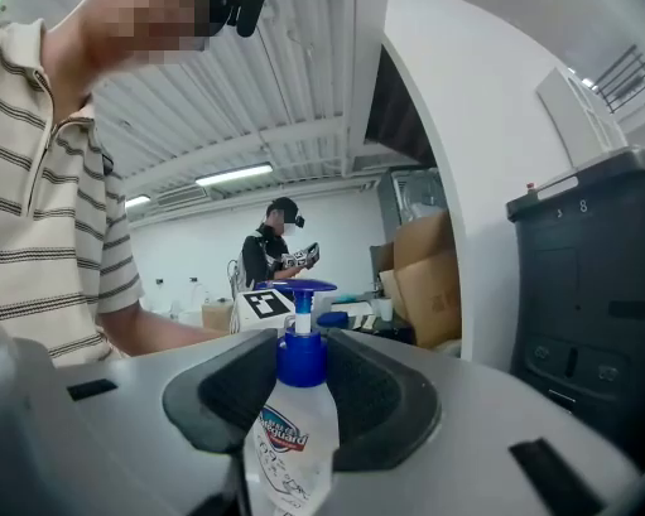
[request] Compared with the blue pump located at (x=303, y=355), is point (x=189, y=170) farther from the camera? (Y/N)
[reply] Y
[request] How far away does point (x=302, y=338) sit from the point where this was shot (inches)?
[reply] 4.1 in
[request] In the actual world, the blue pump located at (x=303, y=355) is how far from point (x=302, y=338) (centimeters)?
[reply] 1.0 cm
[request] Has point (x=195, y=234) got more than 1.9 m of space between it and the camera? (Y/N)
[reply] Y
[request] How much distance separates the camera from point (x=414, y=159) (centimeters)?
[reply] 213.6 cm
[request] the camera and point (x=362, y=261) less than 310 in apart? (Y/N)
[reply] Y
